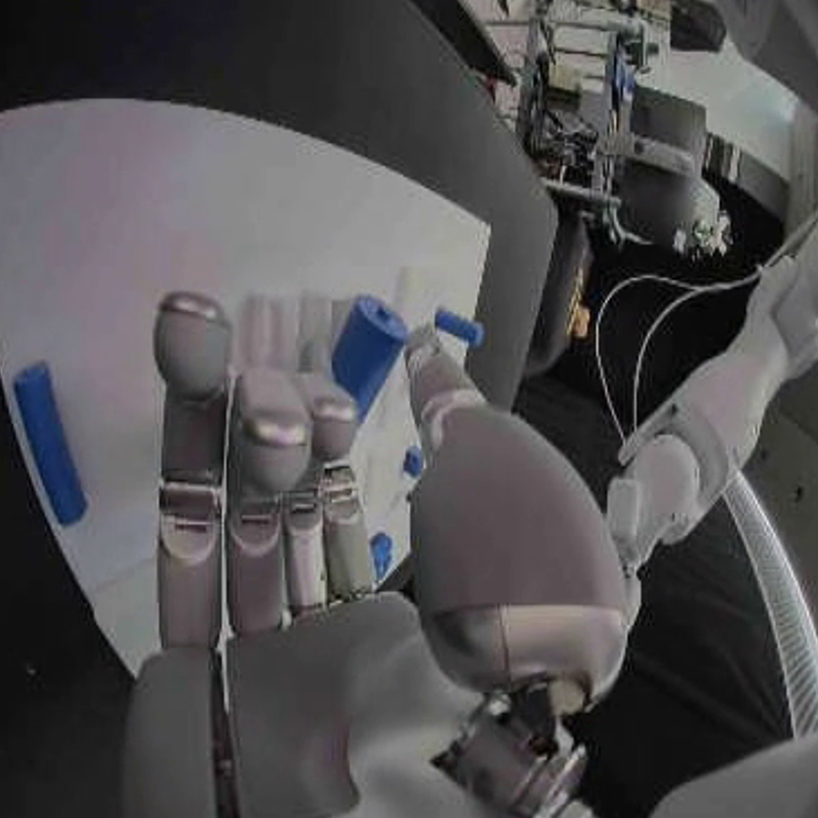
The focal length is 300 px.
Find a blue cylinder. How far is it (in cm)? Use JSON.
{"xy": [373, 339], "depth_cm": 15.5}
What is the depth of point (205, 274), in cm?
10.9
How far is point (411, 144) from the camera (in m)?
0.173
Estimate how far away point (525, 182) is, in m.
0.342
